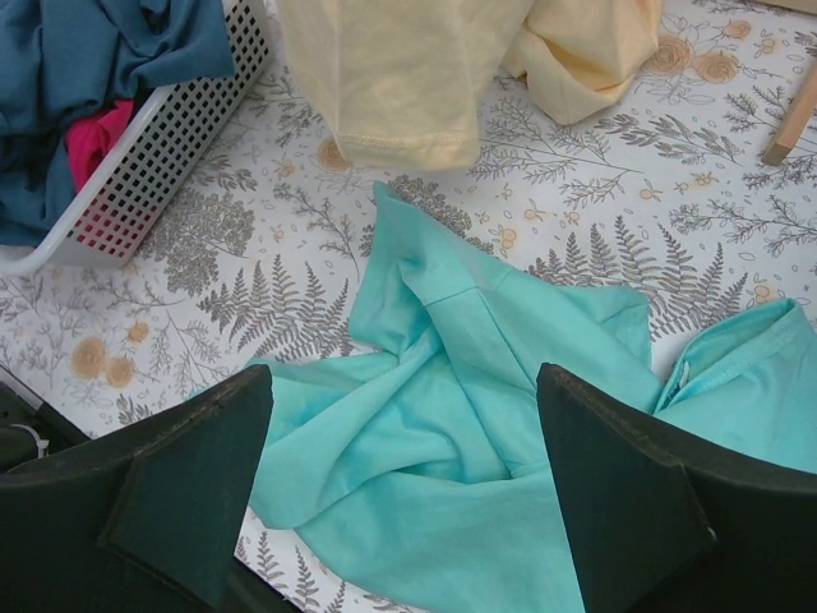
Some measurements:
Q1. Give me the range from the camera to the basket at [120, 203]. Tell me briefly.
A1. 16.7 in from the camera.

Q2. State the lateral offset of the basket with respect to the gripper tips. Tell me briefly.
A2. 9.7 in to the left.

Q3. hmm, the flowered table cloth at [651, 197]... left of my hand or right? Tell me briefly.
A3. Right for the flowered table cloth.

Q4. How far apart are the jaw tips and the teal garment at [404, 460]? Tell me briefly.
A4. 8.0 in, roughly.

Q5. Looking down the gripper's axis, how far ahead of the tips is the flowered table cloth? Tell me briefly.
A5. Approx. 9.2 in.

